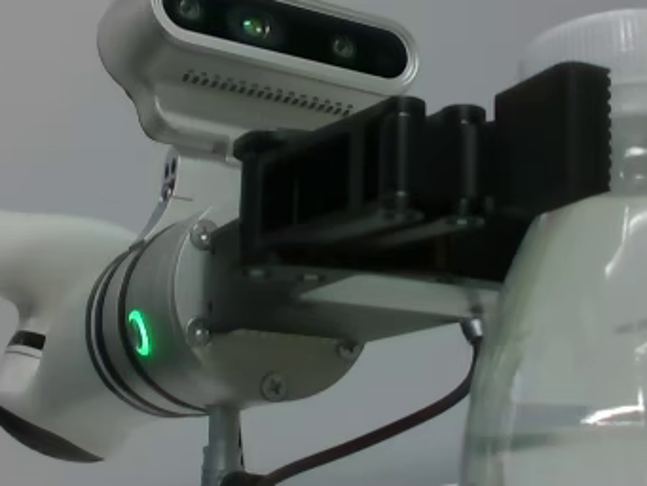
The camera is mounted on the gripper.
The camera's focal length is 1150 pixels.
Tell me the distance between the camera and point column 429, row 46. In centimeters, please. No need to be exact.
76 cm.
From where this photo was taken, how far away is point column 325, row 259 (centimeters)? No need to be exact.
20 cm from the camera.
What distance separates point column 52, row 128 from the camera (centimeters)? No need to be exact.
Approximately 72 cm.
Do you think point column 376, row 175 or point column 99, row 194 is closer to the camera?
point column 376, row 175
Give me the depth of point column 293, row 236. In centimeters, please. No need to be exact.
Roughly 19 cm.
Is point column 503, row 205 in excess of 30 cm from the lens?
No.
